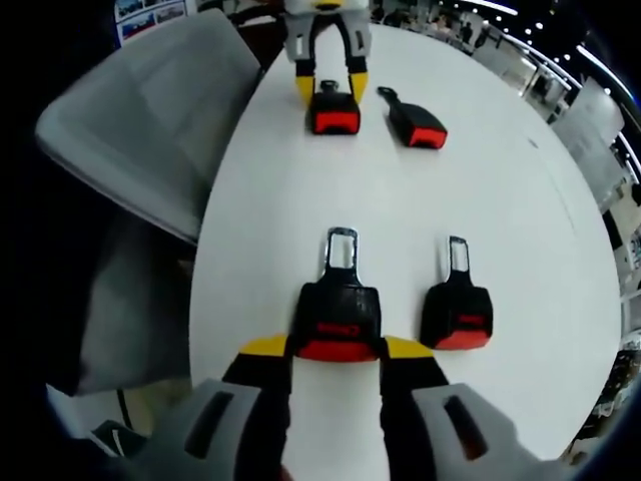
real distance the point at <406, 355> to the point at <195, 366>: 14.0 centimeters
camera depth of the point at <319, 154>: 19.2 centimeters
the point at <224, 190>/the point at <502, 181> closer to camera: the point at <224, 190>
